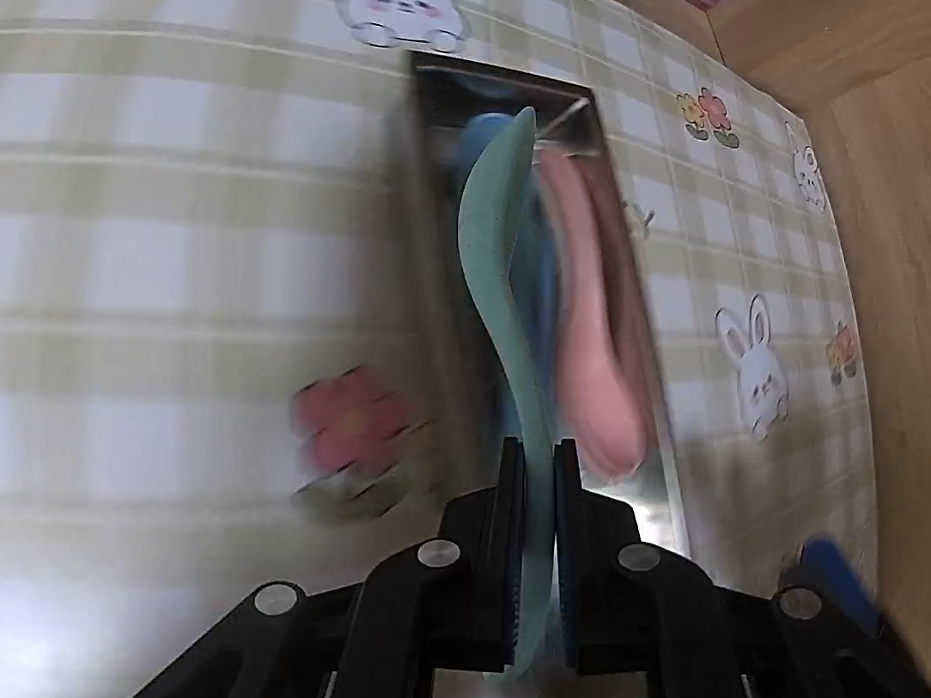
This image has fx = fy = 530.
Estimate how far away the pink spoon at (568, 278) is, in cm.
22.8
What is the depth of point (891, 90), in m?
0.44
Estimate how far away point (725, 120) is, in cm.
39.7
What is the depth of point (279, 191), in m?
0.18
